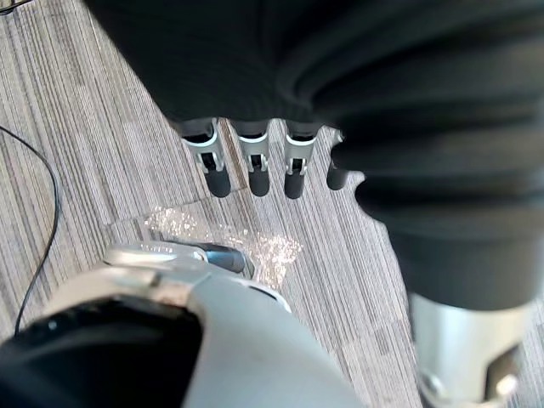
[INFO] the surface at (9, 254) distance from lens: 56.1 centimeters
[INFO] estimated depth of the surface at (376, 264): 64.4 centimeters
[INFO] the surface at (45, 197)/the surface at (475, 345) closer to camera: the surface at (475, 345)
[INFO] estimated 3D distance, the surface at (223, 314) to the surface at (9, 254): 70.1 centimeters
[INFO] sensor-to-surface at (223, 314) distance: 14.3 centimeters
